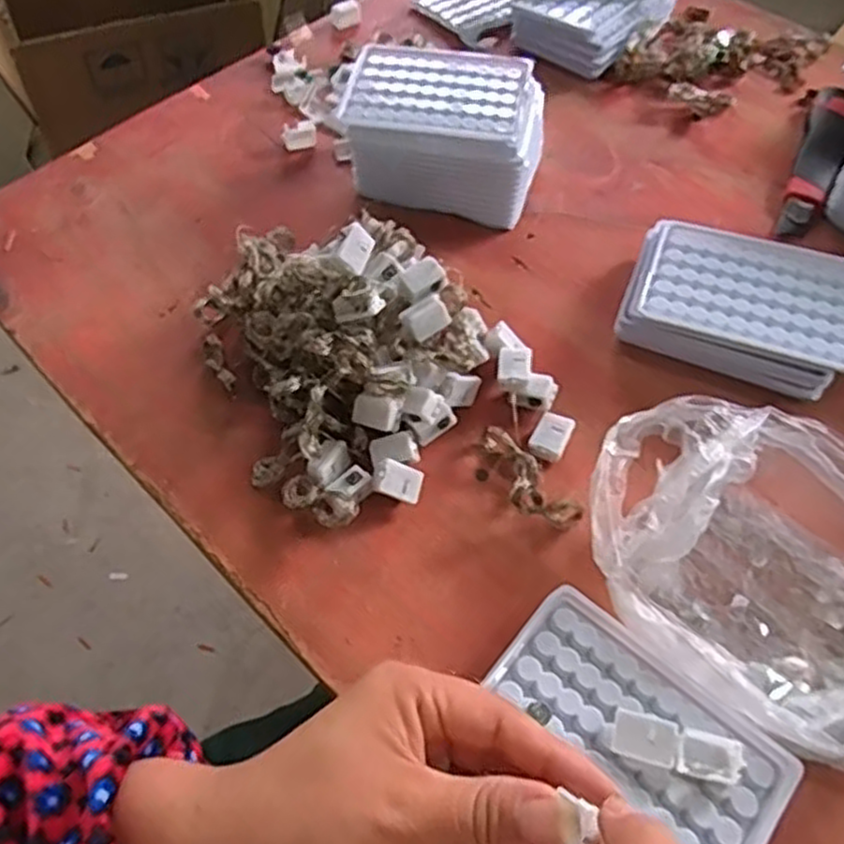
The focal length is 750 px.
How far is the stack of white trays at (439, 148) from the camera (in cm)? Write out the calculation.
Edge pixels: (336, 121), (544, 121)
Actual size: about 15.8 cm
Size in the image = 544 - 336 = 208 px
Depth = focal length * actual size / size in the image = 750 * 15.8 / 208 = 57.0 cm
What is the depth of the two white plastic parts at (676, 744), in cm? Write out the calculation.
Edge pixels: (607, 731), (745, 762)
Actual size: about 6.4 cm
Size in the image = sqrt((745 - 607)^2 + (762 - 731)^2) = 141 px
Depth = focal length * actual size / size in the image = 750 * 6.4 / 141 = 34.0 cm
